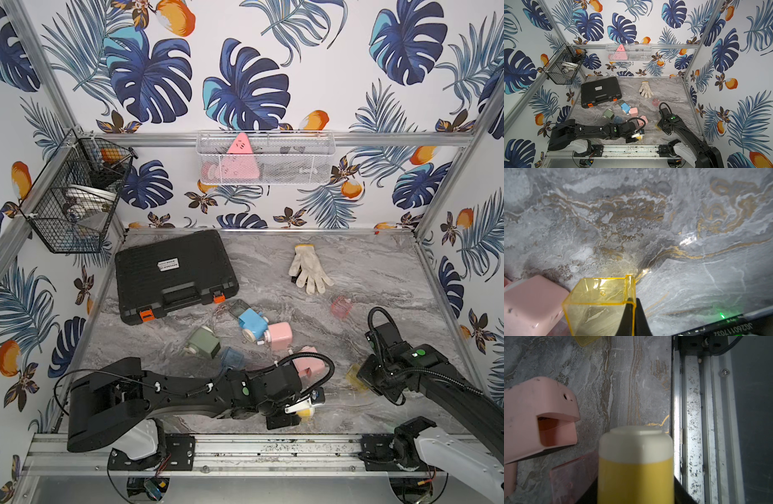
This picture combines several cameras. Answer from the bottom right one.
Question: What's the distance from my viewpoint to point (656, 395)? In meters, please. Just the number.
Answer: 0.145

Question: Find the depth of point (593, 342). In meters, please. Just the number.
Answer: 0.163

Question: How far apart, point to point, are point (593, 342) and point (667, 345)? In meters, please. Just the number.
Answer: 0.126

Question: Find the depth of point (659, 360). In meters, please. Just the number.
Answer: 0.153

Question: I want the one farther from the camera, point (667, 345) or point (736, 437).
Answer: point (667, 345)

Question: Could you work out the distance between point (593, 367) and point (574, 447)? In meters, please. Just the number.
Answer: 0.121

